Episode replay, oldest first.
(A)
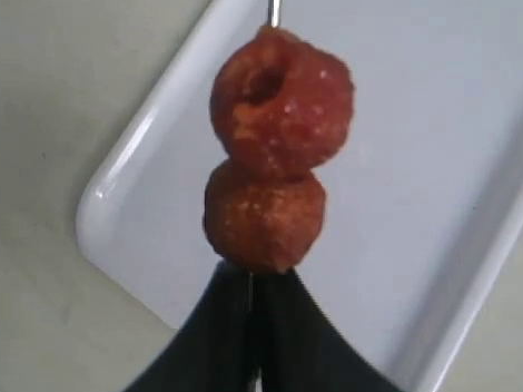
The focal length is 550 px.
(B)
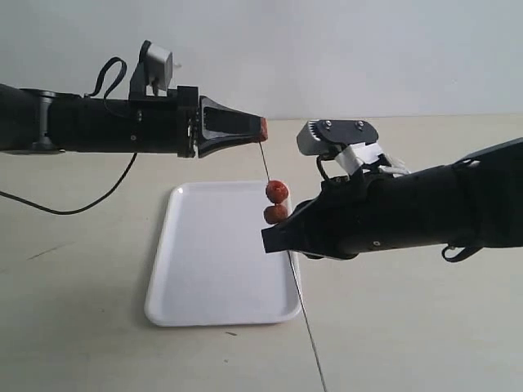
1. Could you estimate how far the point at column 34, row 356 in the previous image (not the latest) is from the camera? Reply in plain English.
Depth: 29 cm.
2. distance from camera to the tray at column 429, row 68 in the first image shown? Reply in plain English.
I'd estimate 26 cm.
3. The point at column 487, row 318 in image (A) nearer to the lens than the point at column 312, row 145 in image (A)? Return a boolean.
False
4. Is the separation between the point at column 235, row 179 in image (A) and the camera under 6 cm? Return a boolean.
False
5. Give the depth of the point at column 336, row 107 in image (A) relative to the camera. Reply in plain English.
Maybe 9 cm.
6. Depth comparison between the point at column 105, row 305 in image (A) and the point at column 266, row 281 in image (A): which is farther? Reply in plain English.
I'd go with the point at column 105, row 305 in image (A).
